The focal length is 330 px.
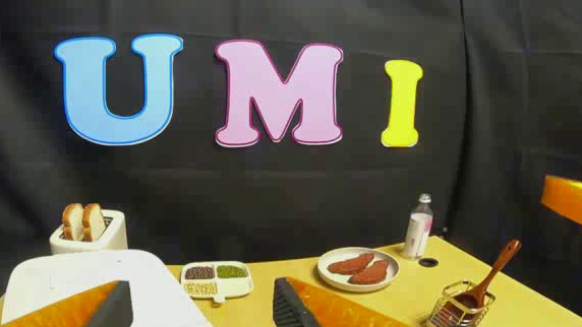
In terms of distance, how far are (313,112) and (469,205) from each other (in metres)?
0.784

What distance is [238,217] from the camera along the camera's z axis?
2.886 feet

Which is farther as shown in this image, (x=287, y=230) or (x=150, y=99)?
(x=287, y=230)

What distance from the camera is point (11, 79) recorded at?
1.918 feet

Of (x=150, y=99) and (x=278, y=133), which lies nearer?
(x=150, y=99)

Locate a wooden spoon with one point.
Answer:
(491, 272)

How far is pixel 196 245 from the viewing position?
0.853 meters

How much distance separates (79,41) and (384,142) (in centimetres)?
93.7

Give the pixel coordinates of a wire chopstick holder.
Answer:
(461, 308)

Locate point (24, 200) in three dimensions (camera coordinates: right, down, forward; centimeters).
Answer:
(-69.0, 13.5, 64.7)

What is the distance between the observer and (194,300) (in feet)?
2.033

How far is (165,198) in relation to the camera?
2.617ft

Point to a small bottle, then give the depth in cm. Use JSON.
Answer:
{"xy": [418, 226], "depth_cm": 83.5}

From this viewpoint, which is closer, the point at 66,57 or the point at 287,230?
the point at 66,57

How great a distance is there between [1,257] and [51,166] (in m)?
0.385

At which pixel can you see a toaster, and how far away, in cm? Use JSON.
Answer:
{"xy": [90, 232], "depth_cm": 56.6}

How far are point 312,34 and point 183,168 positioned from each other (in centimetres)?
55.1

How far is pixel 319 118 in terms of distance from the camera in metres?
0.902

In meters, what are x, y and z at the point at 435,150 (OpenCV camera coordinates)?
(0.530, -0.039, 1.093)

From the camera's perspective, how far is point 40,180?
26.10 inches

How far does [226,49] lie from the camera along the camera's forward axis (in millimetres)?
776
